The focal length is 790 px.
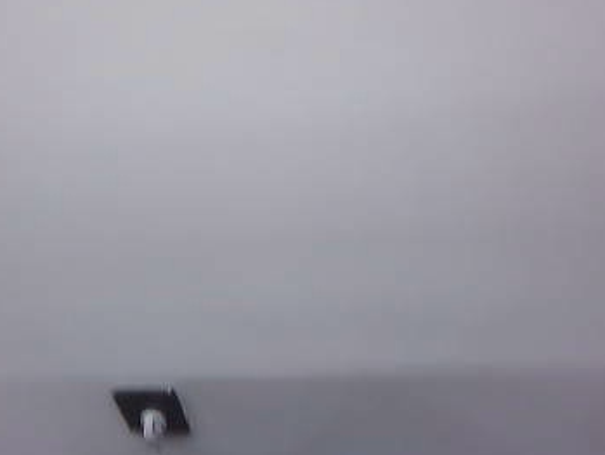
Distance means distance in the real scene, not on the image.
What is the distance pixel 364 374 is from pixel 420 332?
97 millimetres

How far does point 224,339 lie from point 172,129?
291 mm

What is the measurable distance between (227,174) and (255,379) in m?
0.305

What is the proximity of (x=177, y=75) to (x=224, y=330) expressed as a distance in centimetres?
33.3

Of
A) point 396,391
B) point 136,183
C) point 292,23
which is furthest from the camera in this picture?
point 396,391

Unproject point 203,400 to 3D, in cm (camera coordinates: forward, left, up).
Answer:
(100.6, 12.7, -22.1)

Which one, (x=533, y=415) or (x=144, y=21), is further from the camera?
(x=533, y=415)

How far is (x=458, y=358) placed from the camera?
888 mm

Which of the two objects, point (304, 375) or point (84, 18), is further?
point (304, 375)

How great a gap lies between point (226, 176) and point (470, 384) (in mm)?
377

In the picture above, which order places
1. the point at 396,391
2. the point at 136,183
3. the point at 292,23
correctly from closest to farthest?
1. the point at 292,23
2. the point at 136,183
3. the point at 396,391

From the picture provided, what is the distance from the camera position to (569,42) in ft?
2.101

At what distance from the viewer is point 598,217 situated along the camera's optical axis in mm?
742

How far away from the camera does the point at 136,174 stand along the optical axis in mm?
796

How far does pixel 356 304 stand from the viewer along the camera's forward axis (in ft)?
2.825

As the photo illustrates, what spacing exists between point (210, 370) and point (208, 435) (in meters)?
0.127

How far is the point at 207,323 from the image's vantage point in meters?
0.920

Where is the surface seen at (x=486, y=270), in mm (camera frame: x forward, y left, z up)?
(802, -184, -43)

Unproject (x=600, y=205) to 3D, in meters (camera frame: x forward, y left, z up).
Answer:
(0.734, -0.271, 0.020)

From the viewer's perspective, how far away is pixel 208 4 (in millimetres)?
665

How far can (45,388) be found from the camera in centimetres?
104.6

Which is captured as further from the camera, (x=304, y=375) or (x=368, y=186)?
(x=304, y=375)

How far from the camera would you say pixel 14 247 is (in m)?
0.897
